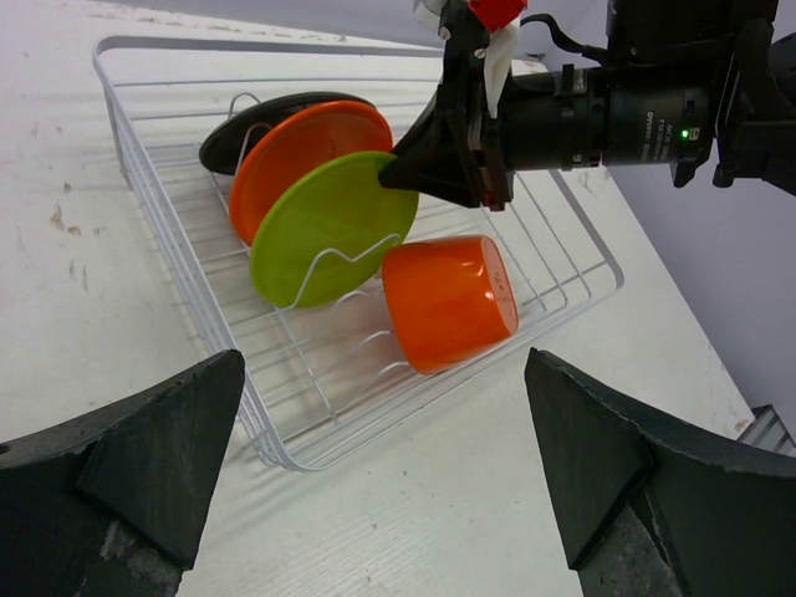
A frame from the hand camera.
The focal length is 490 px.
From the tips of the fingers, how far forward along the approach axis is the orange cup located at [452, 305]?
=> 6.0 inches along the approach axis.
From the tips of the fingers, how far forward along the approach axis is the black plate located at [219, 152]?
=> 9.7 inches along the approach axis.
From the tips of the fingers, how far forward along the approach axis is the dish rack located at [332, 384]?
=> 5.6 inches along the approach axis.
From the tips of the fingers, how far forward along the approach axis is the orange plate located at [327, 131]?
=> 10.0 inches along the approach axis.
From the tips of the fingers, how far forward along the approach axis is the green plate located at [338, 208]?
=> 8.2 inches along the approach axis.
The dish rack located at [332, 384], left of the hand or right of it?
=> Left!
